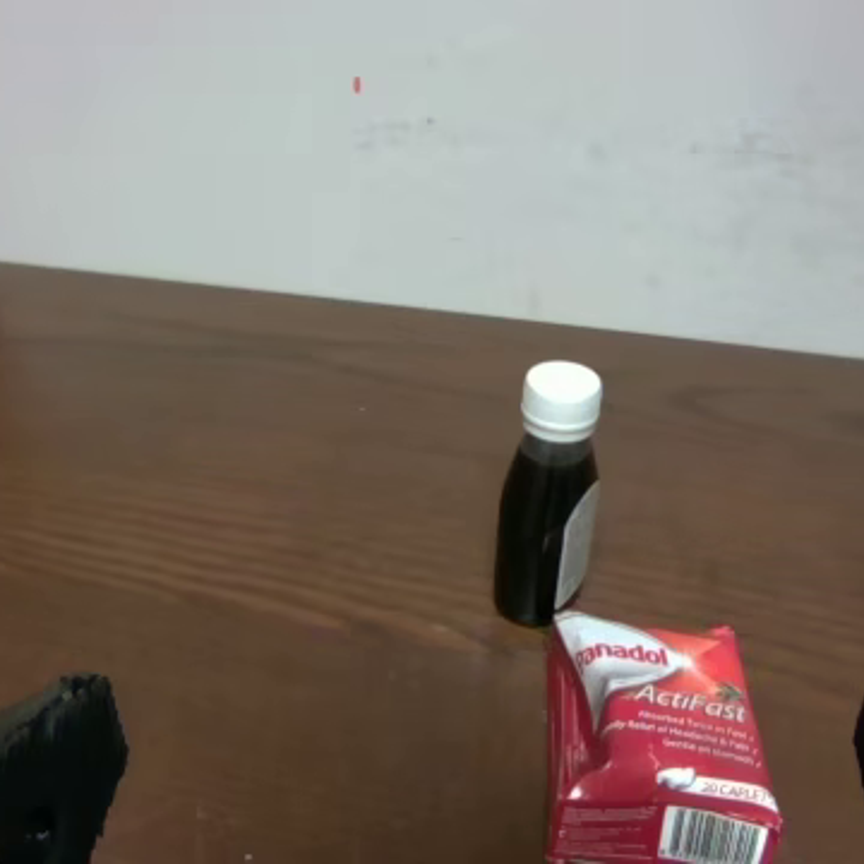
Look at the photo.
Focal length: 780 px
Question: If the camera wanted to lean toward the white cap at pixel (565, 387), which way would it lean, right or left?
Answer: Right

Question: Would the white cap at pixel (565, 387) sit on the left once the photo is rotated through 180 degrees?
Answer: Yes

Question: Would the packet at pixel (661, 778) be on the left or right hand side of a person facing the camera head-on?
Answer: Left

